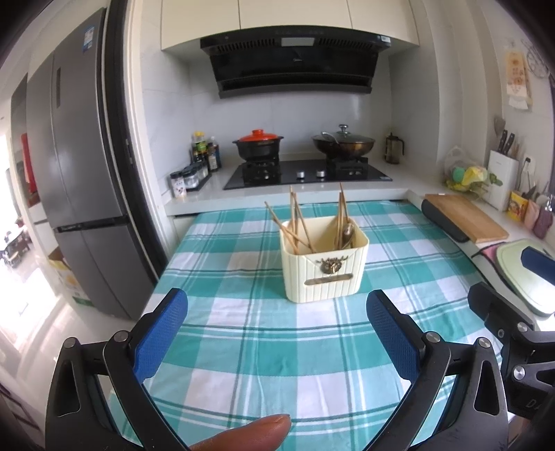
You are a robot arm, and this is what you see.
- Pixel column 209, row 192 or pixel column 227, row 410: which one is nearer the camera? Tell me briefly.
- Pixel column 227, row 410, I think.
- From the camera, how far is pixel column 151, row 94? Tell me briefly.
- It's 64.1 centimetres away.
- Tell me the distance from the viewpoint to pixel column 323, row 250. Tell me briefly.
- Around 48.3 centimetres.
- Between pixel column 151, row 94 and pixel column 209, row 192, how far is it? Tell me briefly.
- About 51.2 centimetres, straight-line.
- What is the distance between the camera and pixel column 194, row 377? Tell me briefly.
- About 27.9 centimetres from the camera.
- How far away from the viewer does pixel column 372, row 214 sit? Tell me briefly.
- Estimated at 71.3 centimetres.
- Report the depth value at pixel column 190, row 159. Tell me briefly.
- The depth is 109.7 centimetres.
